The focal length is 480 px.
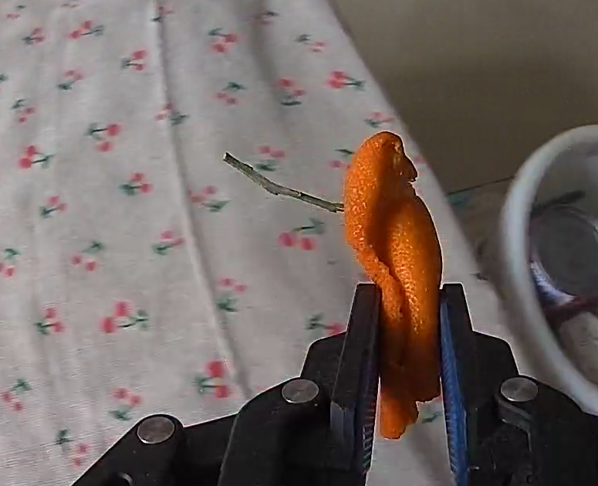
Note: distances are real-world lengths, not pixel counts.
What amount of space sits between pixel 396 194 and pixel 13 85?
207 millimetres

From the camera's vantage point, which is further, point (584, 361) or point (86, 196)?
point (584, 361)

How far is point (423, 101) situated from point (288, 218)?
1.693ft

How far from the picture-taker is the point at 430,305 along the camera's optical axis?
0.104 meters

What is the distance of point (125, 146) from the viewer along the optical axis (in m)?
0.198

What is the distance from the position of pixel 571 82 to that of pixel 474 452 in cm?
83.7

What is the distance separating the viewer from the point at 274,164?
20.2 cm

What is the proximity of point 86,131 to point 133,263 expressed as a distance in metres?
0.067

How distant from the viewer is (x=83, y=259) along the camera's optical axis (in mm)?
178

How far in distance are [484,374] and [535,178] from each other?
0.186 m

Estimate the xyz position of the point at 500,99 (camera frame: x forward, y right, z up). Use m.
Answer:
(0.657, 0.307, 0.220)

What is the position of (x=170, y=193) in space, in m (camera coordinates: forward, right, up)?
(0.192, -0.054, 0.019)

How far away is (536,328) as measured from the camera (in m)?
0.197

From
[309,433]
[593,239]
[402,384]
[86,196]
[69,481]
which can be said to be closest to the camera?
[309,433]

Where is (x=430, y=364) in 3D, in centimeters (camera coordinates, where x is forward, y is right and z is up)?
(10.2, 2.9, -2.8)

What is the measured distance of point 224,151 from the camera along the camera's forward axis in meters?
0.202

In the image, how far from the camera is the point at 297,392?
0.078m

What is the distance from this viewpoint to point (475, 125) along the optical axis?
2.076 feet

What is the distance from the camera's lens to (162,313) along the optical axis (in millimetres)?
174

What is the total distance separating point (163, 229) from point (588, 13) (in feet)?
3.354

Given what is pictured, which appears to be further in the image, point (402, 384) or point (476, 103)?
point (476, 103)

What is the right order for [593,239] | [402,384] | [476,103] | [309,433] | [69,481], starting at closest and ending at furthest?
[309,433]
[402,384]
[69,481]
[593,239]
[476,103]

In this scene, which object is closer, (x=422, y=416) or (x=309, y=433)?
(x=309, y=433)
